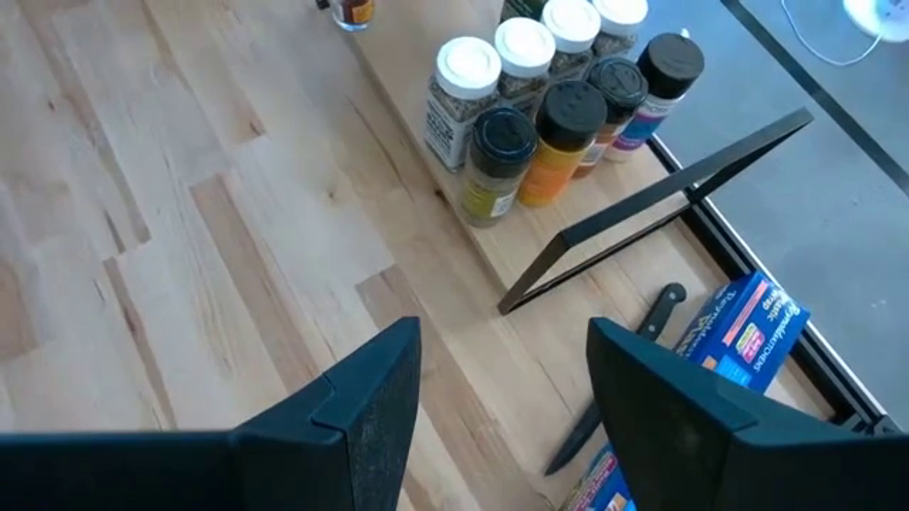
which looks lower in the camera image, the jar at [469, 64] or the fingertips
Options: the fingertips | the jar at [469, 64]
the fingertips
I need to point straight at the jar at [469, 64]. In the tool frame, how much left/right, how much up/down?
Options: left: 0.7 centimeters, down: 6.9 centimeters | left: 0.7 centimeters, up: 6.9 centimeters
left: 0.7 centimeters, up: 6.9 centimeters
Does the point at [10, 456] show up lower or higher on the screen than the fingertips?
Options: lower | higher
lower
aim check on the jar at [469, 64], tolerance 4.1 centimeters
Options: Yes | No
No
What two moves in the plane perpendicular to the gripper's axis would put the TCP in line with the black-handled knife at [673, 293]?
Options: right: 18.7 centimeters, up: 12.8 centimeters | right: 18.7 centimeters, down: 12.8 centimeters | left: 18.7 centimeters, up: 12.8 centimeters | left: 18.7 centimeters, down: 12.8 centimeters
right: 18.7 centimeters, down: 12.8 centimeters
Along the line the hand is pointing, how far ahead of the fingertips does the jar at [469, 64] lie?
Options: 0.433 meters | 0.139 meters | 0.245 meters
0.245 meters
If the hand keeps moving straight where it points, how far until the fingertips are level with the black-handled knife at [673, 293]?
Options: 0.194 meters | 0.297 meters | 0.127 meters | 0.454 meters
0.297 meters
